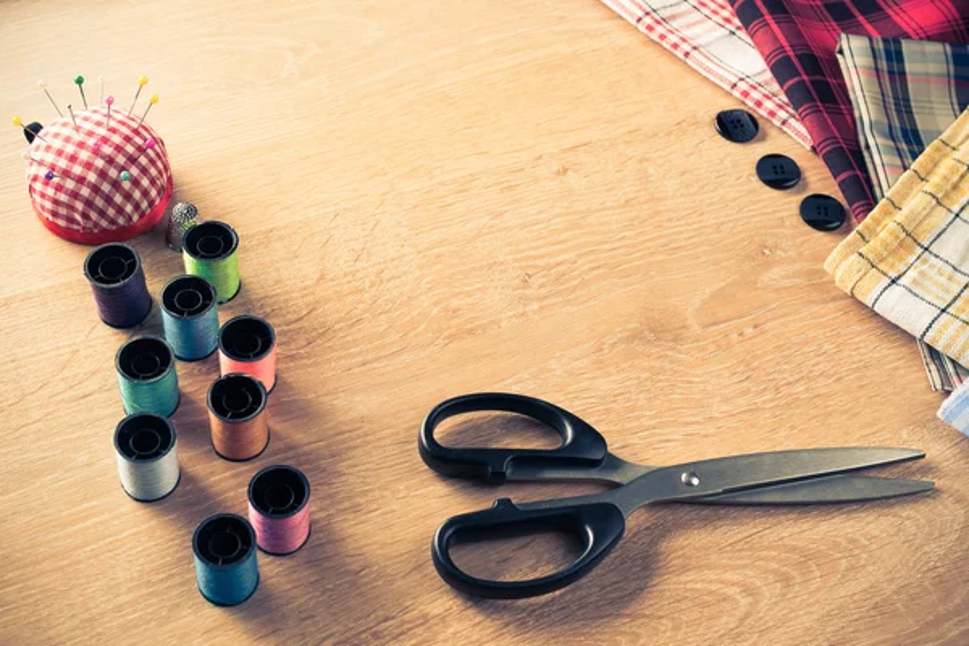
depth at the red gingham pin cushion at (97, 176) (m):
0.705
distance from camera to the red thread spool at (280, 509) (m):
0.645
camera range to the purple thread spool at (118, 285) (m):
0.677
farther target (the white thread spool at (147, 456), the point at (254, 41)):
point at (254, 41)
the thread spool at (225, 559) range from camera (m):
0.628
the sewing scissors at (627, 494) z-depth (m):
0.672
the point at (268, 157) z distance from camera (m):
0.770
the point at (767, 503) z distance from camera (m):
0.686
